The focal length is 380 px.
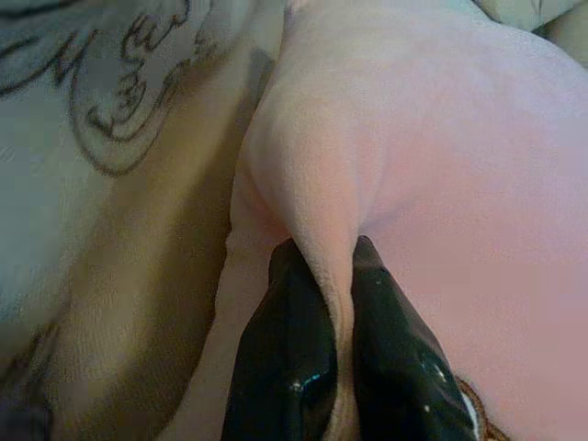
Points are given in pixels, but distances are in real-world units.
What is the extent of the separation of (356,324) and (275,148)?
0.146 feet

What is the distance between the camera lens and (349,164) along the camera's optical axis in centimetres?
8.7

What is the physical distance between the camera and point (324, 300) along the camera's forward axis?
0.216 ft

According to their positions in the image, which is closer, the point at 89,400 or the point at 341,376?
the point at 341,376

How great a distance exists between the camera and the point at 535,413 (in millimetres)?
90

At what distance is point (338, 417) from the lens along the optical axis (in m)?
0.06

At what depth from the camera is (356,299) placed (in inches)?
2.62

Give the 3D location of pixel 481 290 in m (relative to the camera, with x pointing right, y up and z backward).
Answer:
(0.053, -0.020, -0.108)

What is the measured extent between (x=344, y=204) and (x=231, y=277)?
64 mm

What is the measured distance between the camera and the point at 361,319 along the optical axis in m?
0.06

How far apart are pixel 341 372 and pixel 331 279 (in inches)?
0.62

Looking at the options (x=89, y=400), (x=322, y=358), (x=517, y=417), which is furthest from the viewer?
(x=89, y=400)

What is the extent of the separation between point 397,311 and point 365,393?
0.56 inches

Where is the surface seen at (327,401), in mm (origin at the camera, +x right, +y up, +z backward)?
(5, -29, -60)

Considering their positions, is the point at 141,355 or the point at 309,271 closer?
the point at 309,271

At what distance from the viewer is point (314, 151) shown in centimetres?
8.1

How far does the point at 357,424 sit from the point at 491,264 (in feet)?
0.24

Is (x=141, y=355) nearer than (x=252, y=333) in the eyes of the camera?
No

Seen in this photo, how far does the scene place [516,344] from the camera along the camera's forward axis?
0.10 m

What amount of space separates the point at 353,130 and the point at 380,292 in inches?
1.93

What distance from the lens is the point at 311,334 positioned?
0.06 m

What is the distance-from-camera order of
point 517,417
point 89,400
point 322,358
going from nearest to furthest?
point 322,358
point 517,417
point 89,400

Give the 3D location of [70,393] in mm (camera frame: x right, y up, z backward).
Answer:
(-68, -52, -112)
